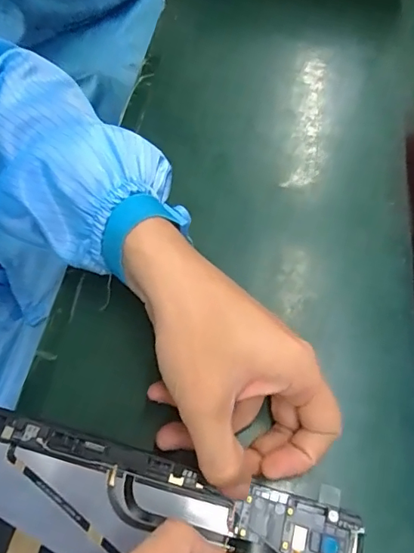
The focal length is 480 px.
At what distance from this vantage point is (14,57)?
0.323 m

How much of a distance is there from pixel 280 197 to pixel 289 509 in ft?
0.697

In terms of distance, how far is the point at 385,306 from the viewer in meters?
0.327

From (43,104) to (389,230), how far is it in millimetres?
261

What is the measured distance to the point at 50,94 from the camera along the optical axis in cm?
31.9

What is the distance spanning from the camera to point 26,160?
27.7 centimetres

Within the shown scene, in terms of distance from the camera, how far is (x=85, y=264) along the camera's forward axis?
0.304 m

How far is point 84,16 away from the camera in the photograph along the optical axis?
630mm

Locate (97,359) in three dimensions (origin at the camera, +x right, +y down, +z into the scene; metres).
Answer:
(-0.069, 0.048, 0.321)

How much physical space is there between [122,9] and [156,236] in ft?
1.818

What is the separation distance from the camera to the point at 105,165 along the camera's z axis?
27.6cm

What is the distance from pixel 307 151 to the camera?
38.1 cm

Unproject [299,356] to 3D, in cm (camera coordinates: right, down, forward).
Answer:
(4.8, 3.6, 25.0)

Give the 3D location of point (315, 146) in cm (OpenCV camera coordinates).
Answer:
(9.1, -11.3, 38.4)

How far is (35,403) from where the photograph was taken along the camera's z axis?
0.307 m
